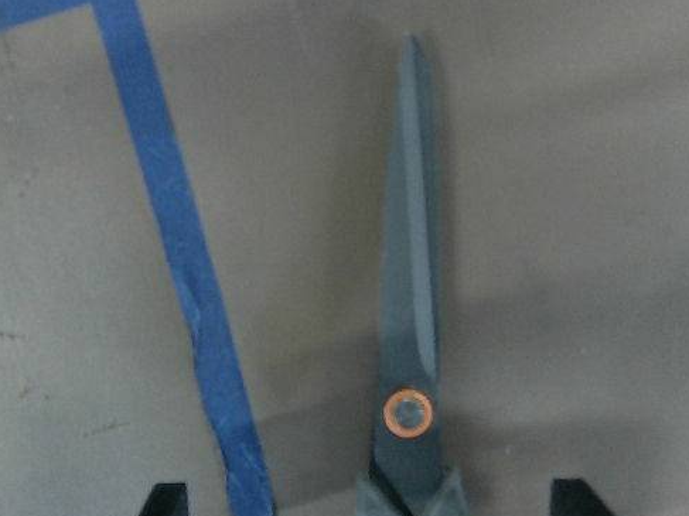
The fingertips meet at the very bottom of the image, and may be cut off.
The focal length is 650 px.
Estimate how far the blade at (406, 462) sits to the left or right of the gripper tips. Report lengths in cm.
0.9 cm right
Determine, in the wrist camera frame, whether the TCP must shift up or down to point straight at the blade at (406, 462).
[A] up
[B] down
A
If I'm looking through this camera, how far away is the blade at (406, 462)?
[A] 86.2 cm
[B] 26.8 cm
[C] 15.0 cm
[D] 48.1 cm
C
